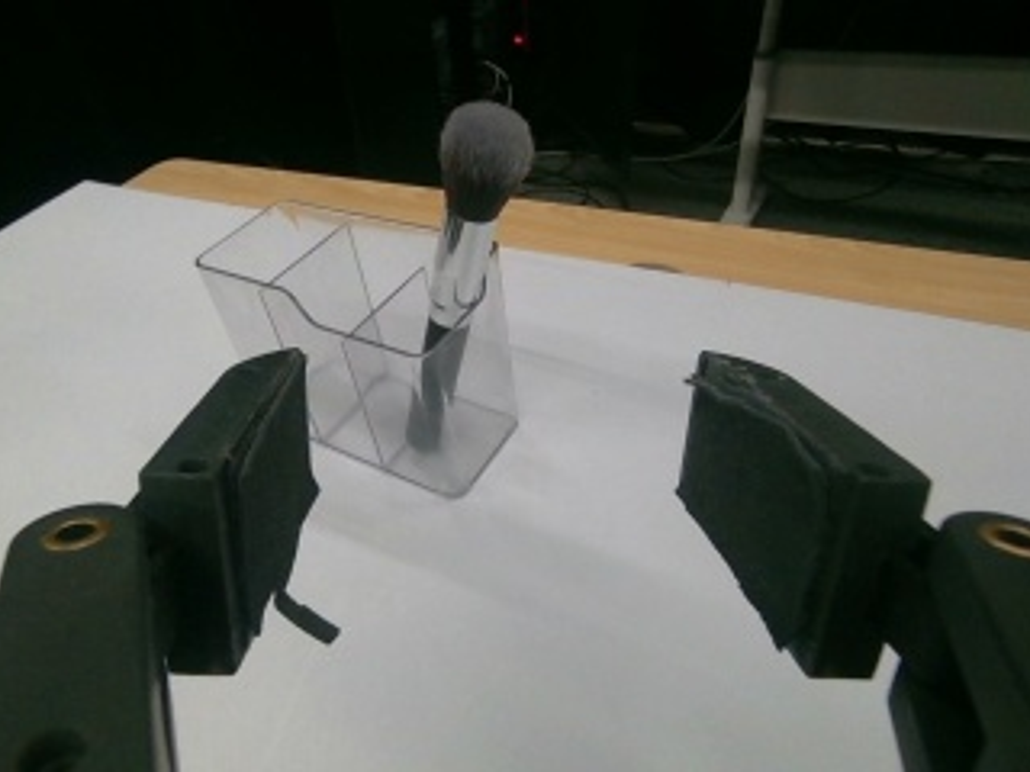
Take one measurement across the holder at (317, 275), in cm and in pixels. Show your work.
Real size: about 14.0 cm
Edge pixels: (216, 307), (513, 381)
Size in pixels = sqrt((513 - 216)^2 + (381 - 307)^2) = 306 px
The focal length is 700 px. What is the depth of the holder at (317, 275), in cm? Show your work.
Distance from the camera = focal length * real size / size in pixels = 700 * 14.0 / 306 = 32.0 cm
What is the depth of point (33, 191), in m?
1.218
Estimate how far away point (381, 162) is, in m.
1.669
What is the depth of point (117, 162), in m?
1.353
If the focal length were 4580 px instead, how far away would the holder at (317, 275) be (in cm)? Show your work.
Distance from the camera = focal length * real size / size in pixels = 4580 * 14.0 / 306 = 209.5 cm
